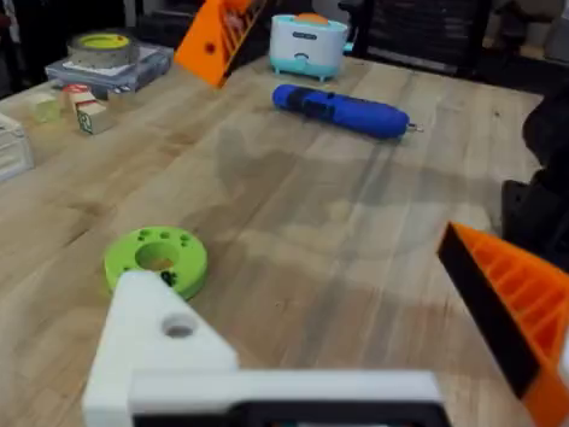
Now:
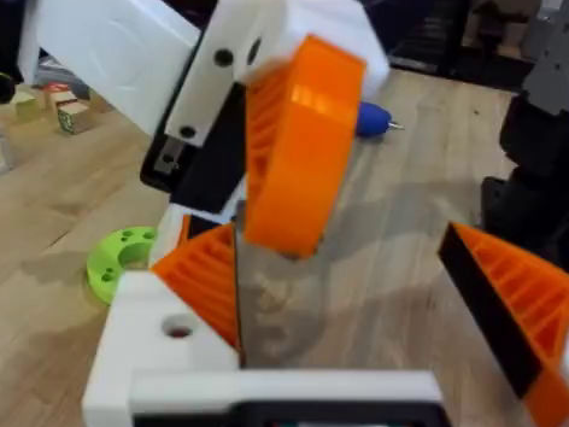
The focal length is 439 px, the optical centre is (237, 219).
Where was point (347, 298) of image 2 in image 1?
[363, 300]
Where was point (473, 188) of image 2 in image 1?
[493, 192]
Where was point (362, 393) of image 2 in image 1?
on the gripper
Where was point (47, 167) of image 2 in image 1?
[67, 166]
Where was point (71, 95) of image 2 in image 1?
[90, 96]
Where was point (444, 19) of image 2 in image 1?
[464, 20]
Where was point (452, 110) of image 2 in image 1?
[472, 111]
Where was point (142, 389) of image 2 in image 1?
on the gripper
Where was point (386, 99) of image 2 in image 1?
[404, 100]
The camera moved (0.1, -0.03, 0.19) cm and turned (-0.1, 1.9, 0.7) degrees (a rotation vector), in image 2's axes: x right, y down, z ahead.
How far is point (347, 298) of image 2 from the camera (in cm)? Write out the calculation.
Same point in image 1: (363, 300)
Lens distortion: small
With the camera's turn undone = (363, 300) rotated by (0.1, -1.9, -0.7) degrees = (348, 297)
Disparity in x = 348 - 347 = 1 px, too small to triangulate
Depth by eye: about 38.5 cm
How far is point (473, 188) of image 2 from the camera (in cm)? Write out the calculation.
Same point in image 1: (493, 192)
Lens distortion: small
With the camera's turn undone = (493, 192) rotated by (0.1, -1.9, -0.7) degrees = (474, 189)
Disparity in x = 474 - 473 = 1 px, too small to triangulate
Depth by eye: about 54.8 cm
